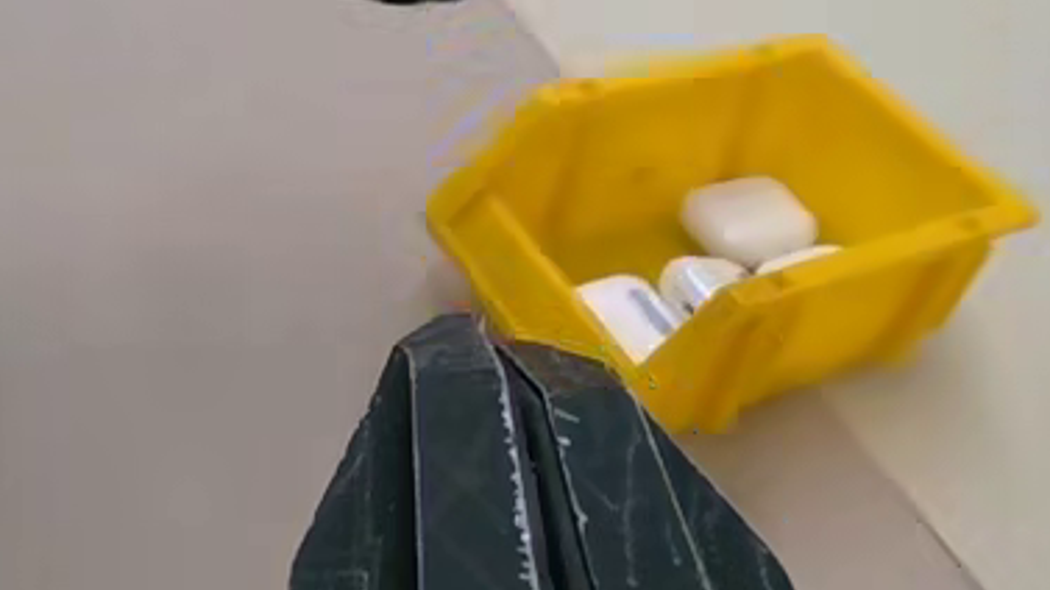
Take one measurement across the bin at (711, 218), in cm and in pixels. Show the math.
Actual span ≈ 14.4 cm
Endpoints: (563, 83), (868, 360)
Span in pixels = sqrt((868 - 563)^2 + (360 - 83)^2) = 412 px
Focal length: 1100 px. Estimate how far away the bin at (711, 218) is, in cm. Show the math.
Distance = focal length * actual span / span in pixels = 1100 * 14.4 / 412 = 38.4 cm
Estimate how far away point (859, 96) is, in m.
0.411
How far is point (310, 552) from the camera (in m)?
0.066
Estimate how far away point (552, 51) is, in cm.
52.6
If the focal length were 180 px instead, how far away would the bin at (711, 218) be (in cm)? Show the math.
Distance = focal length * actual span / span in pixels = 180 * 14.4 / 412 = 6.3 cm
